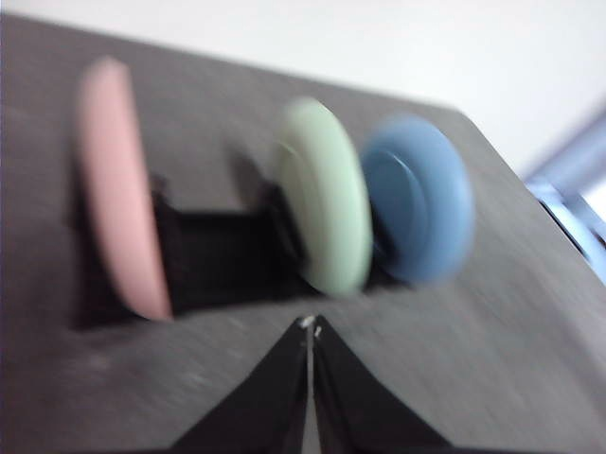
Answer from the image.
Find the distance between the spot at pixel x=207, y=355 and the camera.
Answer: ~38.8 centimetres
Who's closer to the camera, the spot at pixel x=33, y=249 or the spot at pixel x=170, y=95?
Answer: The spot at pixel x=33, y=249
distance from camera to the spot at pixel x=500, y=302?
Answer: ~65.6 centimetres
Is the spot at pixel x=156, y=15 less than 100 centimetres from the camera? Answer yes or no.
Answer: Yes
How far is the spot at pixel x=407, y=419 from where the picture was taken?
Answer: ~7.4 centimetres
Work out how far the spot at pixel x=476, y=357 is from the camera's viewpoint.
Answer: ~55.3 centimetres
